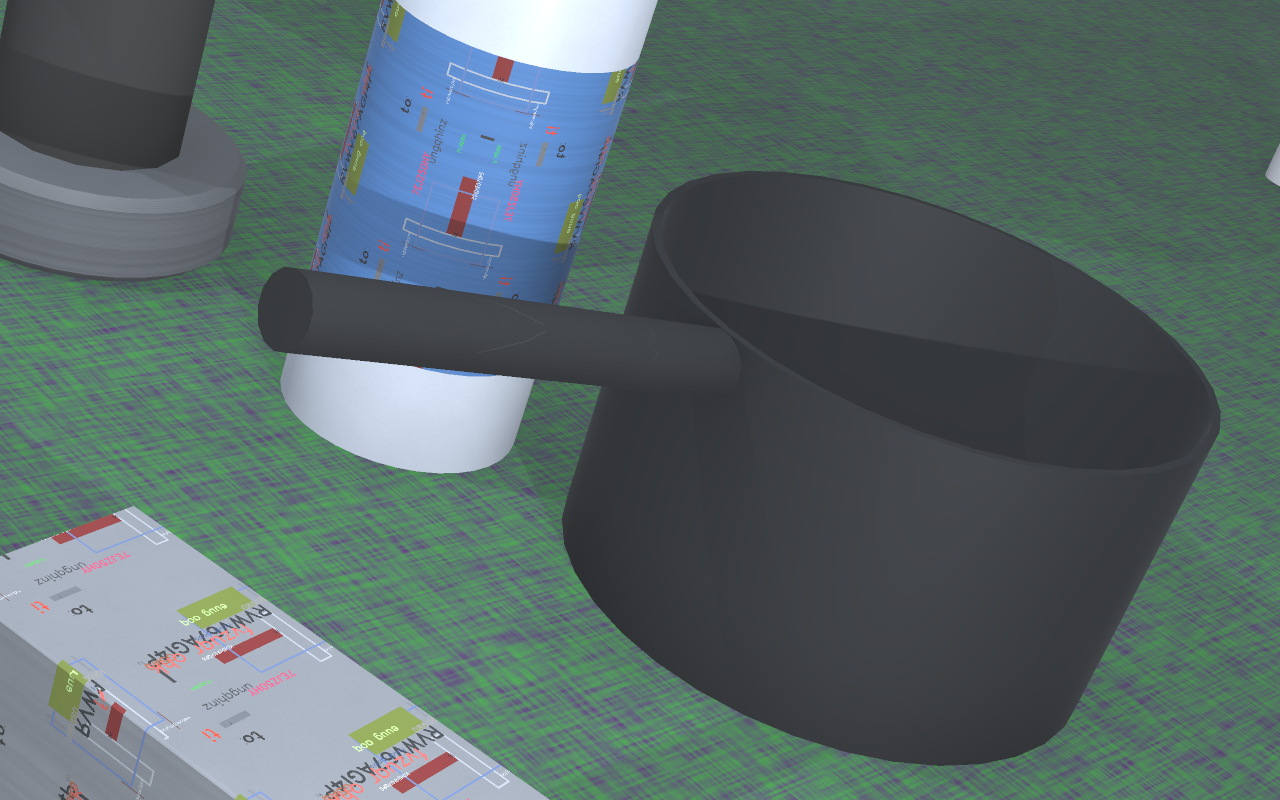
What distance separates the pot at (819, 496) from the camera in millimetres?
~686mm

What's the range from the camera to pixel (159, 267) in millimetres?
~851mm

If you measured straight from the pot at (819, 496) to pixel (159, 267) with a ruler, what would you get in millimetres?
~297mm

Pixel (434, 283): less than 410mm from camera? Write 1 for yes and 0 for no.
0

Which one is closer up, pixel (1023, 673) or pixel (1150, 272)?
pixel (1023, 673)

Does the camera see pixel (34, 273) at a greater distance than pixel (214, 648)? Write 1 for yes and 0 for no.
1

